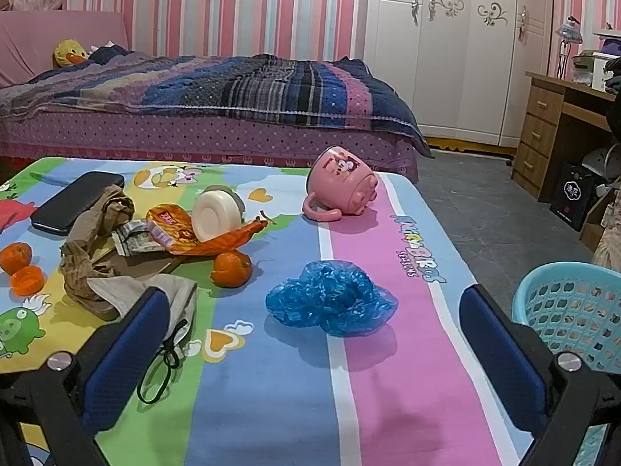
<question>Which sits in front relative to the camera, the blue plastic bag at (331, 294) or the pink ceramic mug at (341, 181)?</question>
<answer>The blue plastic bag</answer>
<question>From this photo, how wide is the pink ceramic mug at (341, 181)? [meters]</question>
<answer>0.08 m</answer>
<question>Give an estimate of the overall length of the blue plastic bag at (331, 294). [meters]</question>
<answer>0.10 m</answer>
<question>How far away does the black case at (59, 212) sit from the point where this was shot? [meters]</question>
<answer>0.37 m</answer>
